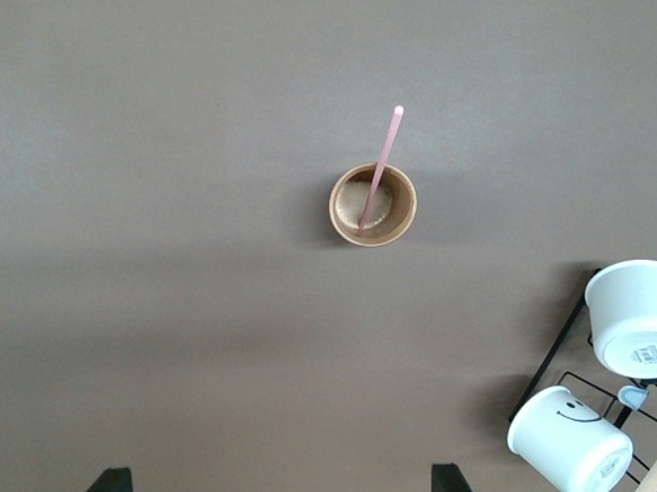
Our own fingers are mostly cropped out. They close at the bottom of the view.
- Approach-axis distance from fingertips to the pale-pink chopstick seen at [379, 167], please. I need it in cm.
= 33.2
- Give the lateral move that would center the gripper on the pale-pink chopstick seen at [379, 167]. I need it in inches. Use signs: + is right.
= 2.8
